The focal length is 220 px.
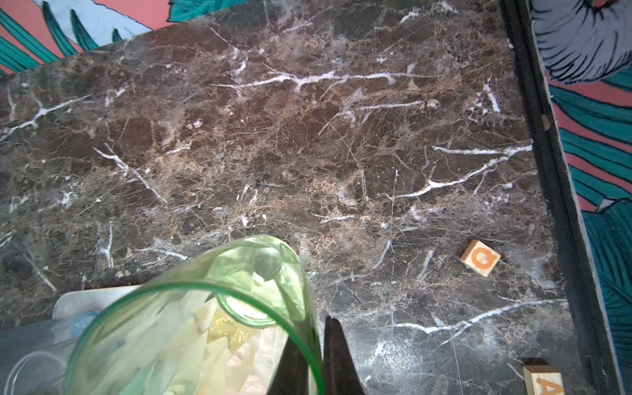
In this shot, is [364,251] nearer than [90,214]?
Yes

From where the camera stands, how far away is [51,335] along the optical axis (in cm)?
28.0

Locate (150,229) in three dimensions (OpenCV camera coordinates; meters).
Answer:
(-0.256, 0.037, 0.350)

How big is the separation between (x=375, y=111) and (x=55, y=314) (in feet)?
1.892

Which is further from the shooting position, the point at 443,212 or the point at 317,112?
the point at 317,112

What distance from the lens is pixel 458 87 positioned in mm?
296

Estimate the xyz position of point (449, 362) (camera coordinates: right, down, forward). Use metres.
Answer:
(0.170, 0.184, 0.275)

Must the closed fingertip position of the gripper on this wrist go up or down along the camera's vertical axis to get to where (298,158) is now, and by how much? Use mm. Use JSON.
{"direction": "up", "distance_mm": 112}

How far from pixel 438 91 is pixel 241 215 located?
320 millimetres

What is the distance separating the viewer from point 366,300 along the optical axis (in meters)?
0.295

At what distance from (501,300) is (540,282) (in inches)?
1.93

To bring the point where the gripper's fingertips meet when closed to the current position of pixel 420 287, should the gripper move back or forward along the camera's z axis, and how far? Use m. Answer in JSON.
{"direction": "forward", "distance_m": 0.192}

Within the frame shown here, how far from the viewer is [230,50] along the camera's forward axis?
0.351 metres

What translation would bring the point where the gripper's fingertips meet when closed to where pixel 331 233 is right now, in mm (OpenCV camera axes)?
(27, -12, 214)

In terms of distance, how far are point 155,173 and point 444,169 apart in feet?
1.409

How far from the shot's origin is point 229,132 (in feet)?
1.119

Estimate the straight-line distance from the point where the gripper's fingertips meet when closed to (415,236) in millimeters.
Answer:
239

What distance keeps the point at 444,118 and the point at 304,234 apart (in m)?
0.239

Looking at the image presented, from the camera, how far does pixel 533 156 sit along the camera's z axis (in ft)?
0.909

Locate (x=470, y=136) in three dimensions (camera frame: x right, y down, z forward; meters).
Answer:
(0.205, -0.083, 0.290)

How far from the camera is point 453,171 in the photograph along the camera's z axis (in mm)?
290

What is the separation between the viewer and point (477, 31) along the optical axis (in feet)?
0.975

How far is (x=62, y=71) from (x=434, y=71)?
0.621m

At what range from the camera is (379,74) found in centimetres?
31.3
